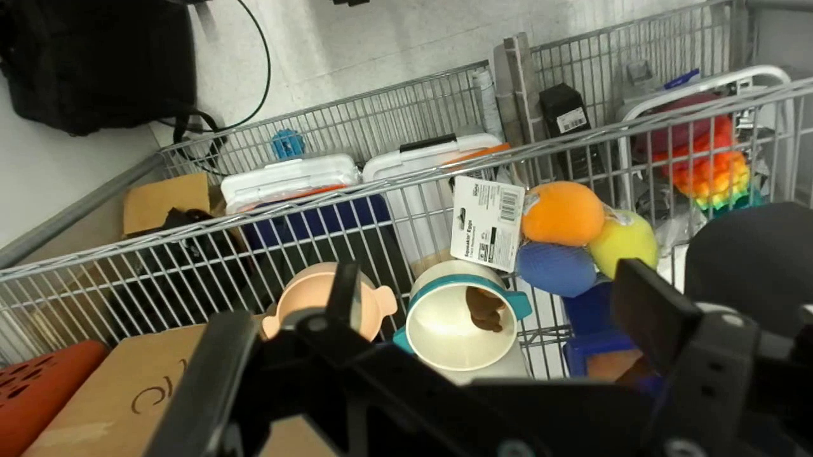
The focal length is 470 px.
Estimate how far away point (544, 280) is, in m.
0.488
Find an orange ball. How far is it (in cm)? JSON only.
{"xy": [563, 219], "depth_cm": 45.8}
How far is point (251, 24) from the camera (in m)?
1.126
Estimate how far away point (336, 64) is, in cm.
114.5
